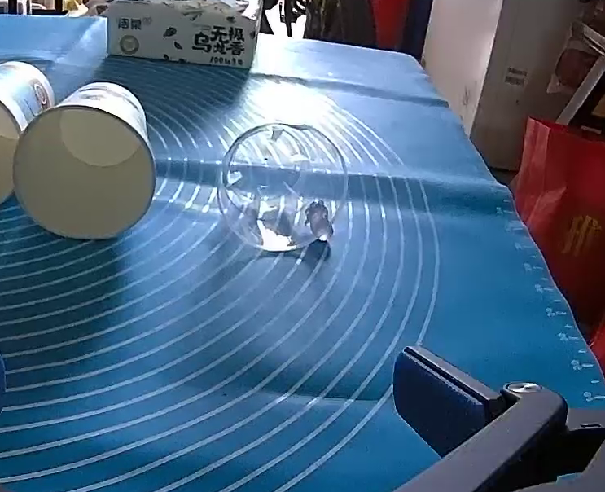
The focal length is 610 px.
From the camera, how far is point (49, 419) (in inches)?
7.38

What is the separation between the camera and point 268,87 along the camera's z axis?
47.6 centimetres

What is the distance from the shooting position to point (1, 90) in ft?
0.850

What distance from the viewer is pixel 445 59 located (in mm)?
1673

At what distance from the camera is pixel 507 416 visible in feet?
0.288

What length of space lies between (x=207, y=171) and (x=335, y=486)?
8.32 inches

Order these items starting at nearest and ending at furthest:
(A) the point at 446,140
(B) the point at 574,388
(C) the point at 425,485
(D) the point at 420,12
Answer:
(C) the point at 425,485 → (B) the point at 574,388 → (A) the point at 446,140 → (D) the point at 420,12

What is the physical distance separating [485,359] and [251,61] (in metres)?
0.345

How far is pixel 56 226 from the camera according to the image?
0.880ft

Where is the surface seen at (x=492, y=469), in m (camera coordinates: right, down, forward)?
(0.026, 0.029, 0.074)

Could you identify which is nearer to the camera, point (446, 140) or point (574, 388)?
point (574, 388)

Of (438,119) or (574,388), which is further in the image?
(438,119)

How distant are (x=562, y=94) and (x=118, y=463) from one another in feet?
4.131

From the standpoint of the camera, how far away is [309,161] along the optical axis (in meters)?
0.375

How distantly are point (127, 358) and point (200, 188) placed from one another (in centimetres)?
13.5

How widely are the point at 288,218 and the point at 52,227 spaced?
120mm

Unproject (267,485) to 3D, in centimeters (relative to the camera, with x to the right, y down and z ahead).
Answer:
(-0.9, 7.7, 18.4)

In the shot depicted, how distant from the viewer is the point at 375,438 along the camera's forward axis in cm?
20.7

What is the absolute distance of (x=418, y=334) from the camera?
25.9 cm

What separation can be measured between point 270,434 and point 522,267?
0.180 metres

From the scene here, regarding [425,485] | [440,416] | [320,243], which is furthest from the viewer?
[320,243]

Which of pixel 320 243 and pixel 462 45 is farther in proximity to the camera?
pixel 462 45

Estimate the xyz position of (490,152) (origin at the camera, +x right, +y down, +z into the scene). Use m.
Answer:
(0.477, -0.226, 1.467)
